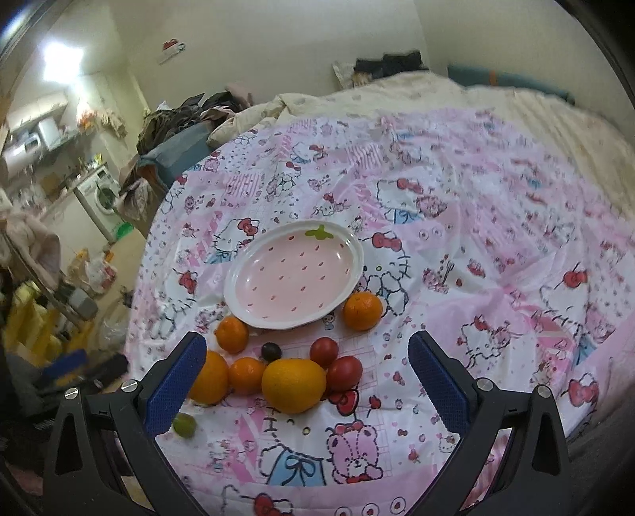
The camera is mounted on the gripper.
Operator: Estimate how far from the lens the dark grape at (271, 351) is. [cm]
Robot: 26.4 centimeters
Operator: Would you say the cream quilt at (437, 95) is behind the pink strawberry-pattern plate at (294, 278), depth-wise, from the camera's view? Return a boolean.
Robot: True
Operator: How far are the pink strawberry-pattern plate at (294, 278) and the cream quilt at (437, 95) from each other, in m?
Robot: 1.087 meters
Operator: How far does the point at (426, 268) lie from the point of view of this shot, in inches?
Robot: 11.6 inches
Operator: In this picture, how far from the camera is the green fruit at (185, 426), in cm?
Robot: 19.5 centimeters
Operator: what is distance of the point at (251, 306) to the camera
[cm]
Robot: 32.2 centimeters
